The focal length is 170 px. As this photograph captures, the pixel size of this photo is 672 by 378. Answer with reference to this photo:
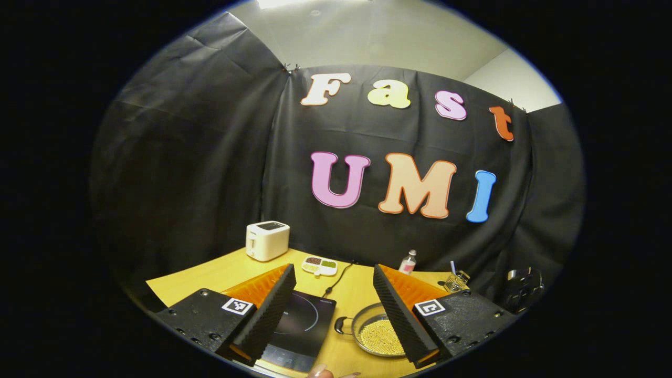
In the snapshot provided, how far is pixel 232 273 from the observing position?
18.74 inches

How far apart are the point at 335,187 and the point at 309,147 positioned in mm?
275

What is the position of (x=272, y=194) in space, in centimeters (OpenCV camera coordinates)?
(-34.6, 1.9, 85.6)

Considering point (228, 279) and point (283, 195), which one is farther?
point (283, 195)

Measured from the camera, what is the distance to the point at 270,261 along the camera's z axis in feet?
2.175

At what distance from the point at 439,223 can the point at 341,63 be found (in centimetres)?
122.1

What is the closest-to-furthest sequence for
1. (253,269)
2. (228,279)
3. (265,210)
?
(228,279), (253,269), (265,210)

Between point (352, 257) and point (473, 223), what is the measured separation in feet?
2.305

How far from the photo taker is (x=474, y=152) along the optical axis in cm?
63.7

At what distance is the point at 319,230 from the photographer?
0.864 m

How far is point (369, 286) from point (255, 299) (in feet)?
2.203

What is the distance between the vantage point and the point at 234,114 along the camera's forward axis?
581 millimetres

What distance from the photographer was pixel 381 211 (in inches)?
30.83

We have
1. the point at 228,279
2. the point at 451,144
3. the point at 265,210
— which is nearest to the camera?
the point at 228,279

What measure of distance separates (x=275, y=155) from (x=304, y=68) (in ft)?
2.422

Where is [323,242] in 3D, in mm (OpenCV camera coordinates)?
(-73, 315, 865)

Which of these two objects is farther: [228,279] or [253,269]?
[253,269]

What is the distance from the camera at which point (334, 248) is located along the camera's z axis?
2.797 ft

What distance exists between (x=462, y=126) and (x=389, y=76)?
1.707 feet

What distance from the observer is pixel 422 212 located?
2.408ft

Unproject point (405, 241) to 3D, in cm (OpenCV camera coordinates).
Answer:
(34.8, 28.6, 76.5)

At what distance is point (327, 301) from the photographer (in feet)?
1.337
